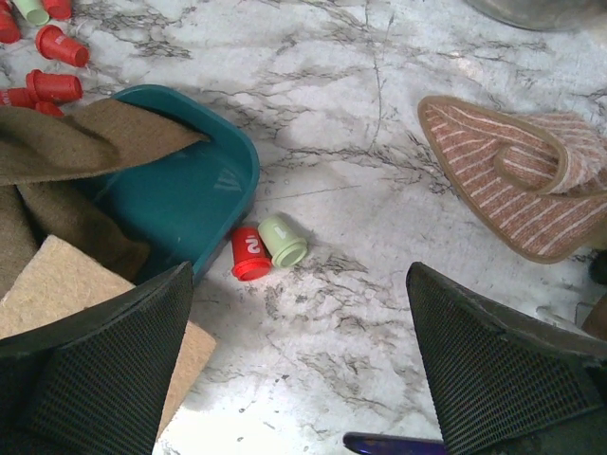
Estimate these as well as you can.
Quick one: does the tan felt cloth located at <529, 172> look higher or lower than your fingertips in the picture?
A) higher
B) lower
A
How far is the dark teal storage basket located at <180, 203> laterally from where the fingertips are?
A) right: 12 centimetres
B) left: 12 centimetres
B
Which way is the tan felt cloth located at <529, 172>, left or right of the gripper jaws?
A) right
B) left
A
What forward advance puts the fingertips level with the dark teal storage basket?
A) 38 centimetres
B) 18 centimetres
B
